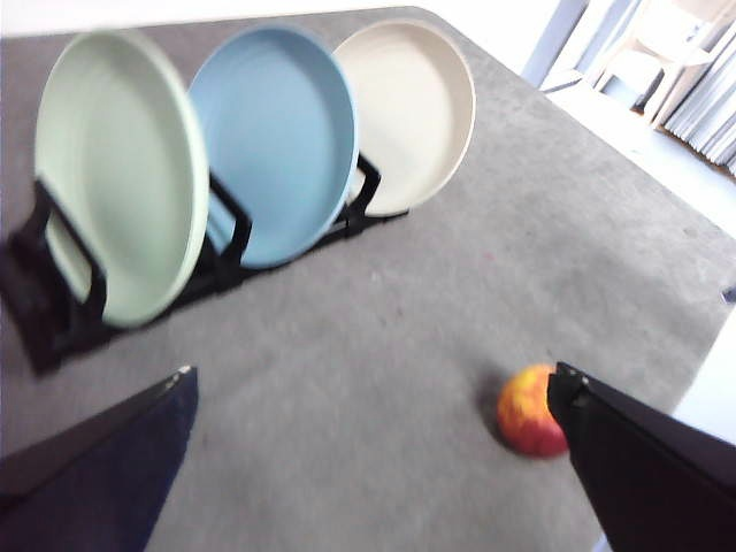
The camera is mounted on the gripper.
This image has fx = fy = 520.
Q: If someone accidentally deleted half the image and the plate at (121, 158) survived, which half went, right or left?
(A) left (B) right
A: (B) right
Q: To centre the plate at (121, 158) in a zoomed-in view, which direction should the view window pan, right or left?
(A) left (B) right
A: (A) left
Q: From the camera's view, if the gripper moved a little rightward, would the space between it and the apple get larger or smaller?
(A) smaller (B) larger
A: (A) smaller
